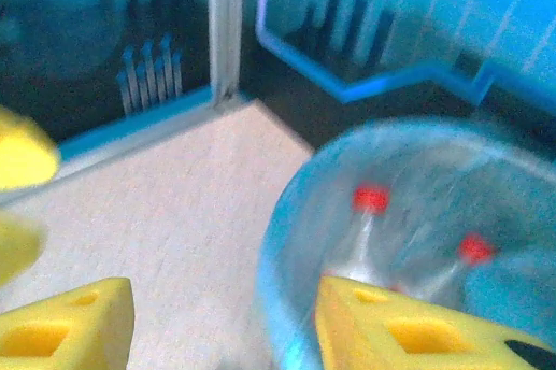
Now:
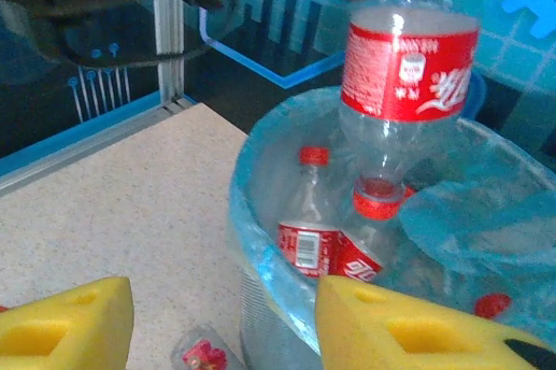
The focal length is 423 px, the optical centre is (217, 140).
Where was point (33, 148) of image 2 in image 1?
[80, 141]
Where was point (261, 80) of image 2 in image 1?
[320, 88]
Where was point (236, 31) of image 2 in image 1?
[294, 34]
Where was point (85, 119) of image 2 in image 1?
[131, 114]
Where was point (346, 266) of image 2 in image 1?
hidden
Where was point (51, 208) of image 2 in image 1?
[89, 207]
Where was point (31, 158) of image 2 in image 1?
[77, 151]
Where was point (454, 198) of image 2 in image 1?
[541, 274]
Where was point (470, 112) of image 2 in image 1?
out of view
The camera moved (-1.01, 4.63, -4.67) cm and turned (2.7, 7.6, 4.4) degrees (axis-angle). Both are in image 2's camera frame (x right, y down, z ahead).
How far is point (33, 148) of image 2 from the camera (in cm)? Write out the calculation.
Match in image 1: (80, 141)
Lens distortion: small
With the camera's turn undone = (80, 141) rotated by (-2.7, -7.6, -4.4) degrees = (16, 175)
Shift in y = 175 - 148 = 27 px
Pixels from centre = 175 - 140 = 35 px
Depth = (focal length * move down - pixels from centre * move ahead) / shift = (423 * 4.63 - 35 * (-4.67)) / 27 = (1958.49 - (-163.45)) / 27 = 2121.94 / 27 = 78.6 cm
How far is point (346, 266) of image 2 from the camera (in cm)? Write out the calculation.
Match in image 1: hidden, so can't triangulate
Depth ~ 45.1 cm
